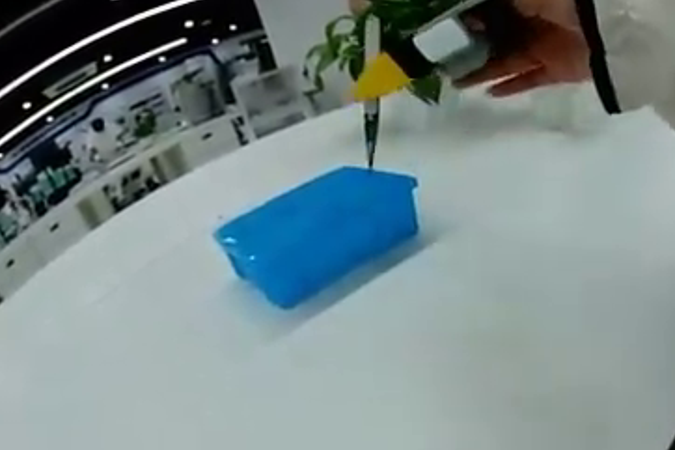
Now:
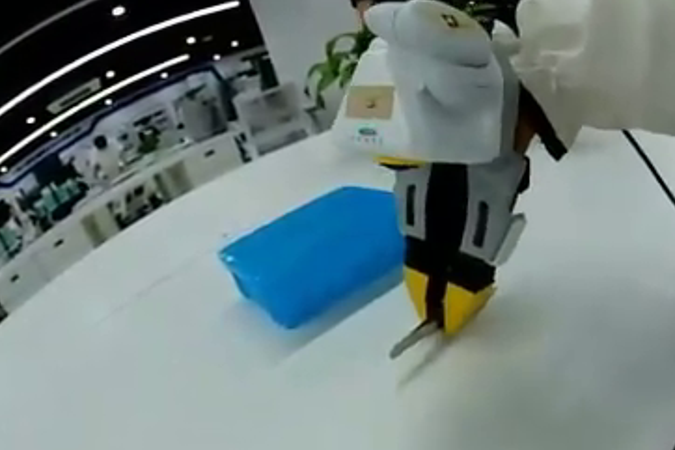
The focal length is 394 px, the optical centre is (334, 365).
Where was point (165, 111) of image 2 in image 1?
[162, 94]
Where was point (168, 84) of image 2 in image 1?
[166, 68]
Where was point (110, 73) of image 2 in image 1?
[108, 57]
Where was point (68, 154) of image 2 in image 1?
[64, 138]
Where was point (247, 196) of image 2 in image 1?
[244, 177]
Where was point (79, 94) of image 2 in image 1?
[75, 78]
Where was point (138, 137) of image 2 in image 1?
[135, 120]
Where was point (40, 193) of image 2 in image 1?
[36, 178]
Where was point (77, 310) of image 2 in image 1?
[72, 294]
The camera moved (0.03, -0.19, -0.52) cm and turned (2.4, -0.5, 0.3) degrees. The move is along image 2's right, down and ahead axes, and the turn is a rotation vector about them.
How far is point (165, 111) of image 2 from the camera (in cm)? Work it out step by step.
Match in image 1: (162, 94)
Lens distortion: too large to triangulate
Estimated depth ~ 384.0 cm
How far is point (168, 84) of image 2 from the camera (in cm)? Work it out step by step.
Match in image 1: (166, 68)
Lens distortion: too large to triangulate
Estimated depth ~ 369.6 cm
